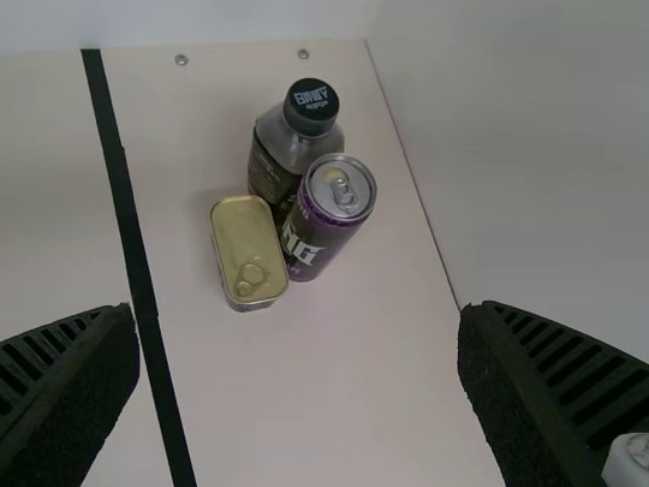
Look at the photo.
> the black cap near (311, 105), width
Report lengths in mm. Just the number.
40
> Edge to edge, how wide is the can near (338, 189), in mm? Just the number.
53
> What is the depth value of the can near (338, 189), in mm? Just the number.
345
